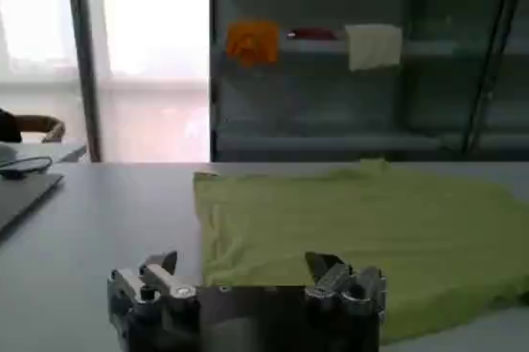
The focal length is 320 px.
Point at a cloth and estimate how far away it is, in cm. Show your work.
Location: (374, 39)
Endpoints: (349, 48), (401, 44)
Size in pixels = sqrt((401 - 349)^2 + (48 - 44)^2) = 52 px
True size ≈ 19.7 cm
Depth = focal length * true size / size in pixels = 320 * 19.7 / 52 = 121.2 cm
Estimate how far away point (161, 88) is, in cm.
173.1
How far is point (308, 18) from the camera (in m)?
1.469
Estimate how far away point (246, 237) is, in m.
0.384
